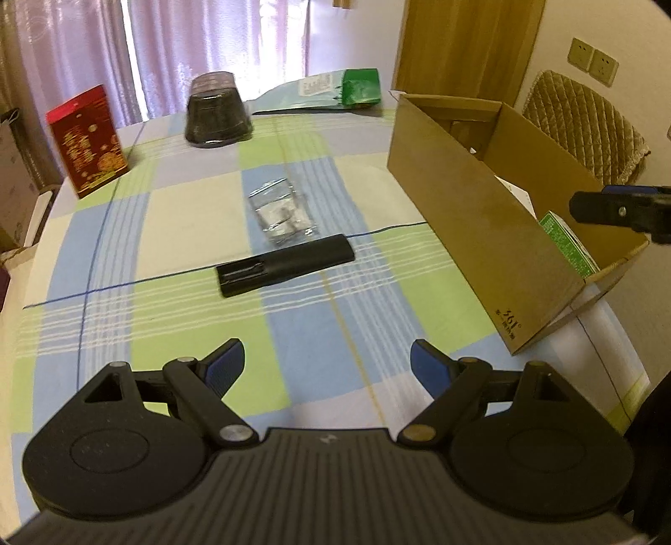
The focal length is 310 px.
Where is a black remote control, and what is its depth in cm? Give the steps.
Position in the image: (285, 265)
Edge pixels: (218, 282), (352, 247)
Apparent span = sqrt((352 - 218)**2 + (282 - 247)**2) = 138 px
Real span ~ 15.1 cm
Depth = focal length * real span / apparent span = 310 * 15.1 / 138 = 33.9 cm
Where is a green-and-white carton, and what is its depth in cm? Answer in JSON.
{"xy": [566, 242], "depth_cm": 29.2}
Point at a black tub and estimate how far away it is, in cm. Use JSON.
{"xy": [218, 111], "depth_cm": 45.6}
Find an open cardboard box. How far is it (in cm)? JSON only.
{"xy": [474, 218], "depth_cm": 30.1}
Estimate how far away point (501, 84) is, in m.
0.761
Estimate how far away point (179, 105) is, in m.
1.232
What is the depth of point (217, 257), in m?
0.343
